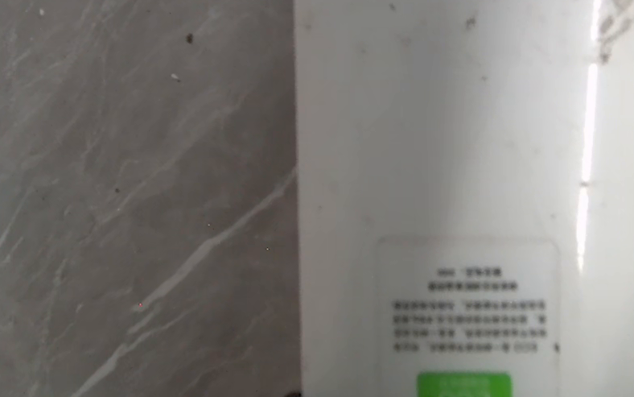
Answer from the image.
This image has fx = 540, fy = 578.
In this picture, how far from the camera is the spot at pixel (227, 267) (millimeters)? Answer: 145 millimeters
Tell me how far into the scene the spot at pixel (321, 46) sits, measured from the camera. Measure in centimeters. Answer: 9 centimeters
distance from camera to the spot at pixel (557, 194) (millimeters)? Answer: 76 millimeters
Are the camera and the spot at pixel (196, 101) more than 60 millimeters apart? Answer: yes
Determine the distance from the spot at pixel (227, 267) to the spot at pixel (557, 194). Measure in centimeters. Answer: 9 centimeters
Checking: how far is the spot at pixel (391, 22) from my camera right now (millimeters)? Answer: 81 millimeters
